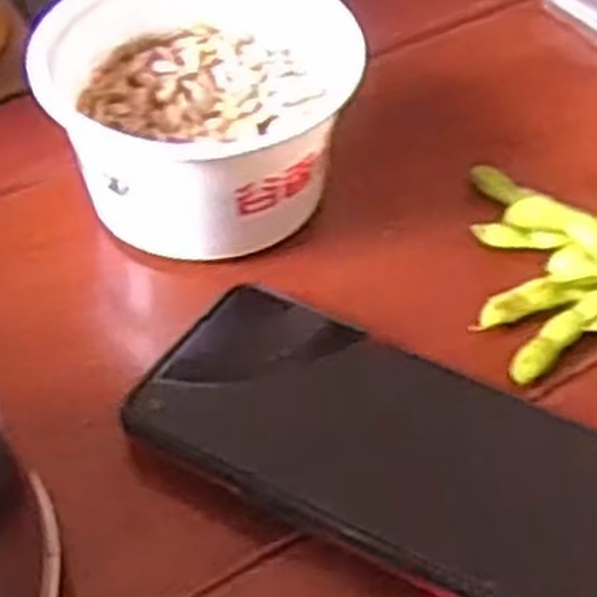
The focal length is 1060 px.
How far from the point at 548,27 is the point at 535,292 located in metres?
0.181

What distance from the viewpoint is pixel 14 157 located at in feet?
1.671

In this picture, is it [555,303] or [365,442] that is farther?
[365,442]

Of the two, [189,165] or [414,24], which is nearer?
[189,165]

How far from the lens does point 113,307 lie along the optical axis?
1.460 feet

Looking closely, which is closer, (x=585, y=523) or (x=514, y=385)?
(x=514, y=385)

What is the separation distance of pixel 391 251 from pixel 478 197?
1.96 inches

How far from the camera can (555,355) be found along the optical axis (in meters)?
0.368

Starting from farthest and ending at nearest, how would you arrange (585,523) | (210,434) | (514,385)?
(585,523) > (210,434) > (514,385)

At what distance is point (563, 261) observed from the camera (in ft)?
1.311

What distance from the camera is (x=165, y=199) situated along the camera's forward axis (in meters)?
0.377

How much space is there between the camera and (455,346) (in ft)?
1.235

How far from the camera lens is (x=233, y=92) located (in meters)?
0.421

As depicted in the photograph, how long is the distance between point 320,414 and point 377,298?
0.072 meters

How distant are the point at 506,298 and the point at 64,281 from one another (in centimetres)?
17.9

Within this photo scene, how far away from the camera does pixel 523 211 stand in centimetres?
41.3

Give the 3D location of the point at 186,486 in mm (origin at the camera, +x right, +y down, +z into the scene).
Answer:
(-36, 60, 345)

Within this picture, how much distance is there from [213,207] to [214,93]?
64 millimetres

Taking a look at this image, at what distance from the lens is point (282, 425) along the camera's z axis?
0.436 m

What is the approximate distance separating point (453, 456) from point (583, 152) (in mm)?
145

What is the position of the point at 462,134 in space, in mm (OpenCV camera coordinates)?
(73, -73, 465)

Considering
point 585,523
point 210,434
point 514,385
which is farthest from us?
point 585,523

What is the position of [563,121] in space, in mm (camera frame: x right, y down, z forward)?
(120, -80, 470)
